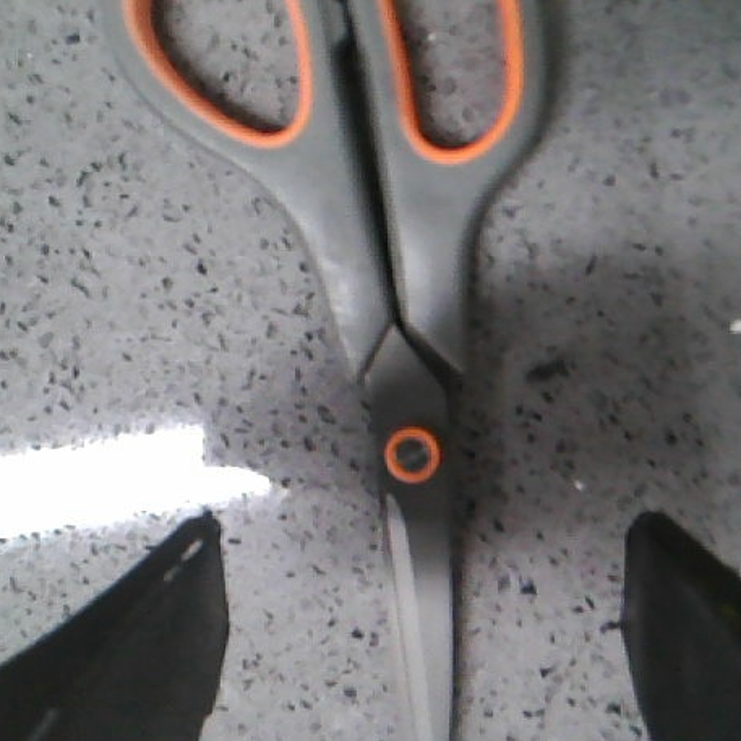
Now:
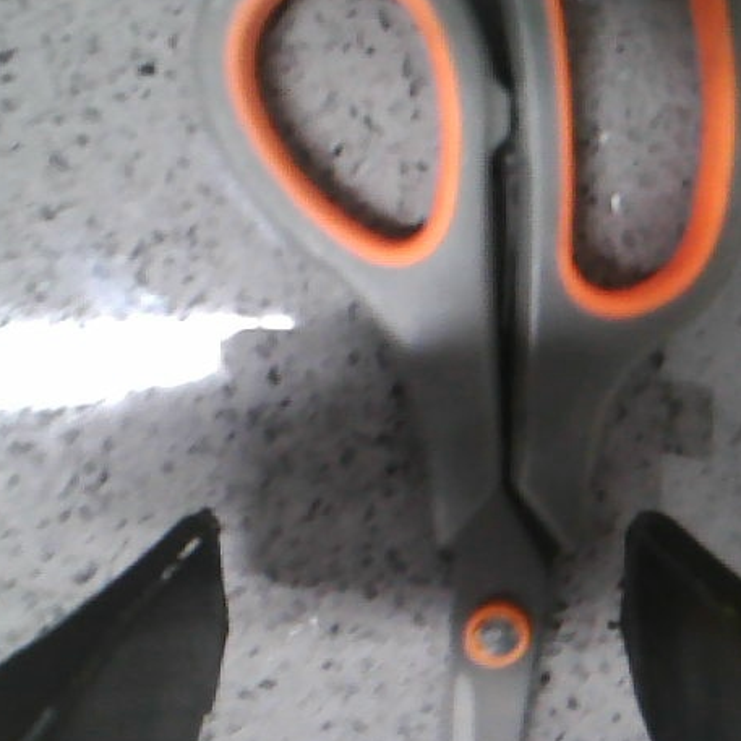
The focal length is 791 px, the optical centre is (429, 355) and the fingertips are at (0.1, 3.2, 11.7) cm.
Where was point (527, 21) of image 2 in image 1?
out of view
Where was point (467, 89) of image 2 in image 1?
[308, 2]
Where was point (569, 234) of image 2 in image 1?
[409, 100]
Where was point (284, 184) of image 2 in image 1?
[179, 95]
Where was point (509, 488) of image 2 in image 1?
[401, 326]
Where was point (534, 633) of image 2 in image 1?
[443, 452]
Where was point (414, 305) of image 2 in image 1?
[295, 179]
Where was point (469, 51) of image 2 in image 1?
out of view
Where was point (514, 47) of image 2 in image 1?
out of view
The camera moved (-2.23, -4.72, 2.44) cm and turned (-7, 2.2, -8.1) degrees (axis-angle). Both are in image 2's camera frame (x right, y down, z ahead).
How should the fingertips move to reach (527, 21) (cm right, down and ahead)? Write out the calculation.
Match in image 1: out of view, so can't triangulate
Depth ≈ 11.2 cm
Right of the camera = (x - centre x) · depth / focal length = (527 - 429) · 11.2 / 791 = 1.4 cm
Down from the camera = (y - centre y) · depth / focal length = (21 - 355) · 11.2 / 791 = -4.7 cm
From the fingertips = (right, down, depth) - fingertips = (1.4, -4.7, 11.2) - (0.1, 3.2, 11.7) = (1.3, -7.9, -0.5) cm
Would the fingertips close on that exact spot? no
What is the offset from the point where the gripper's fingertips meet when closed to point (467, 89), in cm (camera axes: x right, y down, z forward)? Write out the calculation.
Match in image 1: (308, 2)
Lens distortion: small
With the camera's turn undone = (308, 2) rotated by (7, -2.2, 8.1) degrees = (330, -141)
Shift in y = -141 - 89 = -230 px
Pixels from centre = -141 - 355 = -496 px
Depth = (focal length · move down - pixels from centre · move ahead) / shift = (791 · (-4.72) - (-496) · 2.44) / (-230) = (-3733.52 - (-1210.24)) / (-230) = -2523.28 / (-230) = 11.0 cm
Right of the camera = (x - centre x) · depth / focal length = (467 - 429) · 11.0 / 791 = 0.5 cm
Down from the camera = (y - centre y) · depth / focal length = (89 - 355) · 11.0 / 791 = -3.7 cm
From the fingertips = (right, down, depth) - fingertips = (0.5, -3.7, 11.0) - (0.1, 3.2, 11.7) = (0.4, -6.9, -0.7) cm
Would the fingertips close on that exact spot? no
